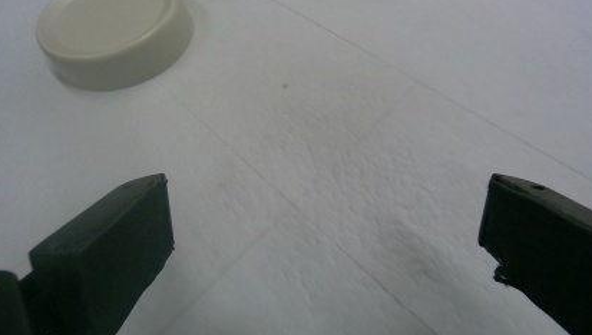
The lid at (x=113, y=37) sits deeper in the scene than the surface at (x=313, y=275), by 0.045 metres.
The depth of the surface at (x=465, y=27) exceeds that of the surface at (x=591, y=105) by 0.029 metres.
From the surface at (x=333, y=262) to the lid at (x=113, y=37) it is 0.164 metres.
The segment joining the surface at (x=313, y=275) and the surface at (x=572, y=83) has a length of 0.164 metres.
